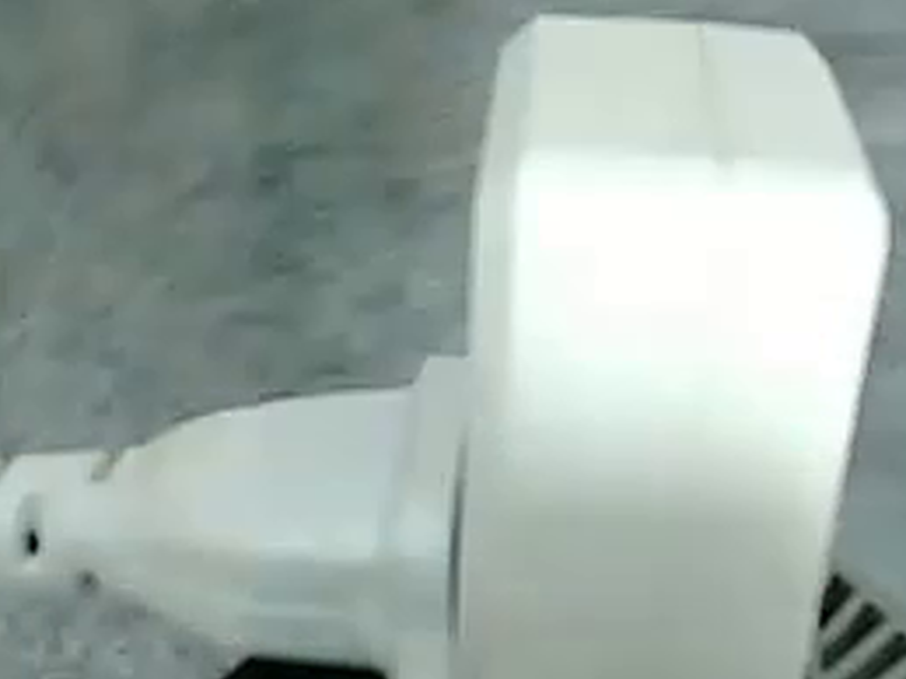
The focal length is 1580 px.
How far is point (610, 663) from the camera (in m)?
0.102
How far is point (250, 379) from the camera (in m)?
0.211
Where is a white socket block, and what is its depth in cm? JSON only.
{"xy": [683, 222], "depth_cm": 8.9}
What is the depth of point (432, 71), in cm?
19.7
